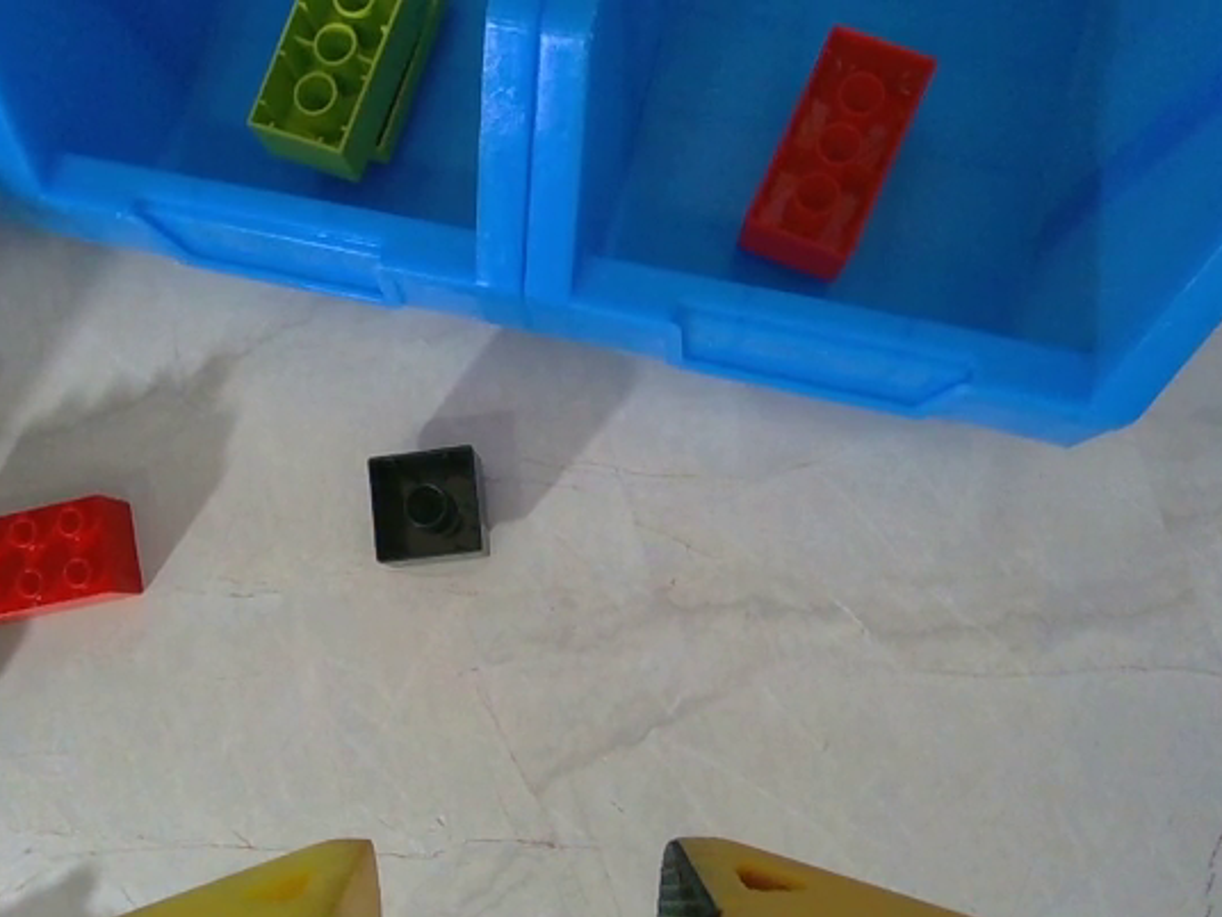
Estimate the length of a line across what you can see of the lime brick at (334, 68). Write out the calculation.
Physical span ~ 4.1 cm
Opposite edges: (277, 46), (409, 97)
Apparent span = sqrt((409 - 277)**2 + (97 - 46)**2) = 142 px
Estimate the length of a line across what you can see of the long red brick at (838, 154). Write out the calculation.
Physical span ~ 3.1 cm
Opposite edges: (787, 131), (885, 175)
Apparent span = sqrt((885 - 787)**2 + (175 - 131)**2) = 107 px
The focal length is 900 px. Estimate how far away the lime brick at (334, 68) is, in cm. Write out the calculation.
Depth = focal length * physical span / apparent span = 900 * 4.1 / 142 = 26.0 cm
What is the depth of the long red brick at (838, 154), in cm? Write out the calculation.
Depth = focal length * physical span / apparent span = 900 * 3.1 / 107 = 26.1 cm
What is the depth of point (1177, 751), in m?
0.255
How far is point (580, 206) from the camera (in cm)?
20.9
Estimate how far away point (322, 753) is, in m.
0.284
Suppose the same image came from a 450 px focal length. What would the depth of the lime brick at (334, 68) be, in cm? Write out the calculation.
Depth = focal length * physical span / apparent span = 450 * 4.1 / 142 = 13.0 cm
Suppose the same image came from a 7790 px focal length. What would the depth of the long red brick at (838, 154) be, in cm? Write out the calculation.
Depth = focal length * physical span / apparent span = 7790 * 3.1 / 107 = 225.7 cm
